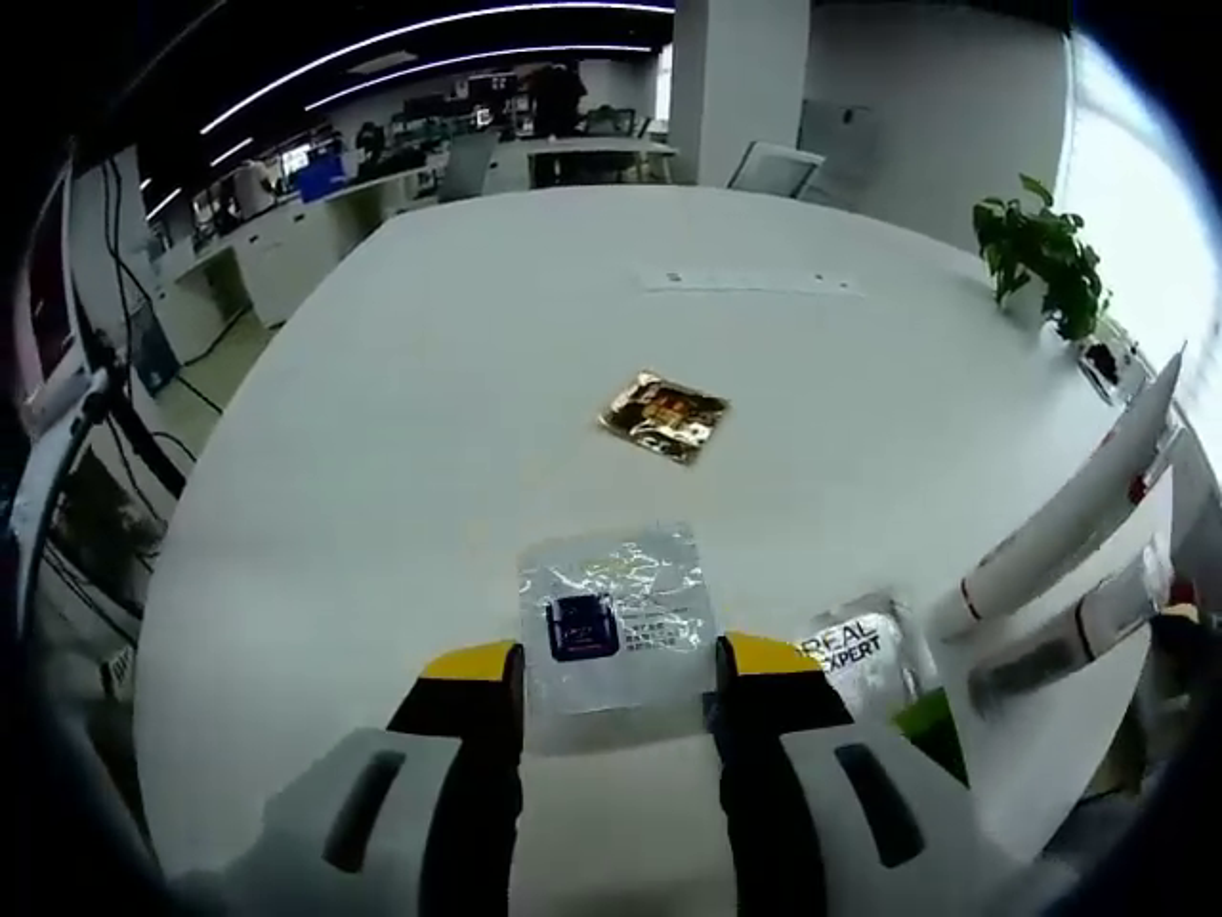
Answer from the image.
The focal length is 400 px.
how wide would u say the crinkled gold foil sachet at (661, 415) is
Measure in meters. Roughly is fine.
0.07 meters
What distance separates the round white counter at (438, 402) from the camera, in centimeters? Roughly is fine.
26 centimeters
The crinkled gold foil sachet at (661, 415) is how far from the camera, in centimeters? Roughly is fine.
25 centimeters
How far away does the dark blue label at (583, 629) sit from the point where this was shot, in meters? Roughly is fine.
0.12 meters
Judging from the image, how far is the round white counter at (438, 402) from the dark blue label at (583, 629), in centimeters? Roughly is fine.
21 centimeters
